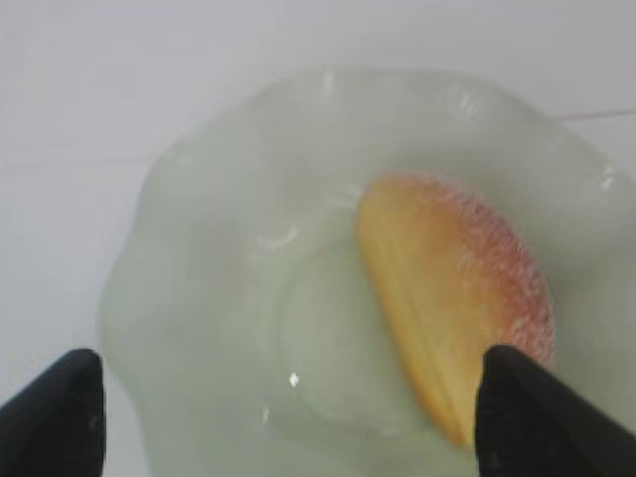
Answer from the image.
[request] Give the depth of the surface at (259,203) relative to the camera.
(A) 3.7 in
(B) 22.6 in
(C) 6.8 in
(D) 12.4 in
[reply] D
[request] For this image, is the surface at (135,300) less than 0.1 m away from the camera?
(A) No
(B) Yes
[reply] A
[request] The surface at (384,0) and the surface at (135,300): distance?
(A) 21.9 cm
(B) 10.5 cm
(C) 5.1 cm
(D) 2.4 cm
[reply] A
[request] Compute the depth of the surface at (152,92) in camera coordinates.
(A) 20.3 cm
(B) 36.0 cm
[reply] B
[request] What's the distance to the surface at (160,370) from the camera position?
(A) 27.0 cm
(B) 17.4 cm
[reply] A
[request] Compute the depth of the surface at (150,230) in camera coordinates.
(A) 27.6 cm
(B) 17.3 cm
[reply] A
